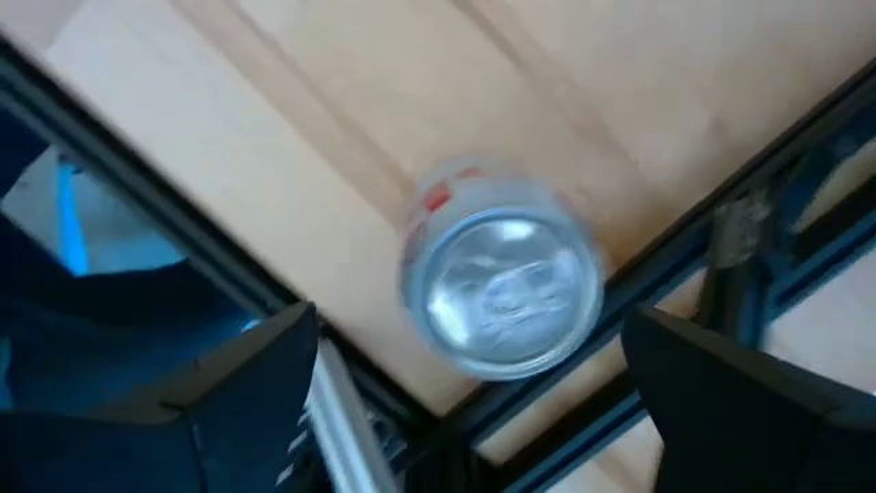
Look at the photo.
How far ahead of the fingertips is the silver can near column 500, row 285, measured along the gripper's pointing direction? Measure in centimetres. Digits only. 2
